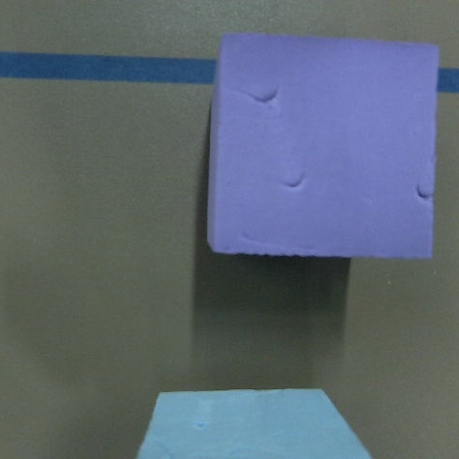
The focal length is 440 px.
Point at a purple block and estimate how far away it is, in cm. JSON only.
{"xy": [324, 143], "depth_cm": 12.2}
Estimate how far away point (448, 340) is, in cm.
18.6
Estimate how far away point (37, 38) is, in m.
0.175
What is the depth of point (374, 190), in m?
0.122
